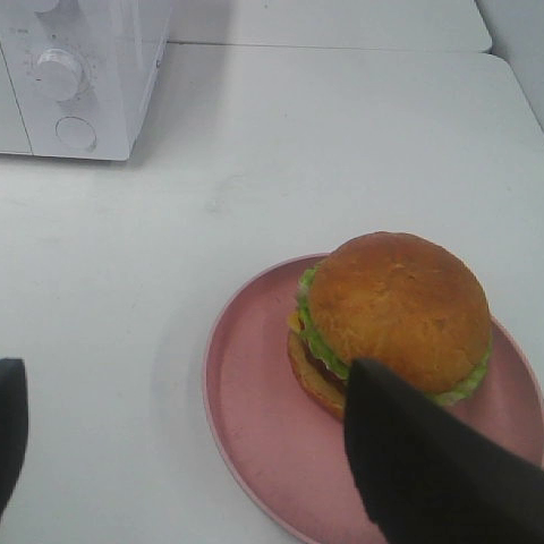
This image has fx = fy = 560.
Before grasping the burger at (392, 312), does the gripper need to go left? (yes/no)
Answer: no
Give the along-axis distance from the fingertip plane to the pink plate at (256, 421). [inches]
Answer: Close to 7.8 in.
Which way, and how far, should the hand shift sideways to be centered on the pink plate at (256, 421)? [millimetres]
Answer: Around 47 mm right.
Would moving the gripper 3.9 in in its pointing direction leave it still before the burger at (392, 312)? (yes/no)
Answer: yes
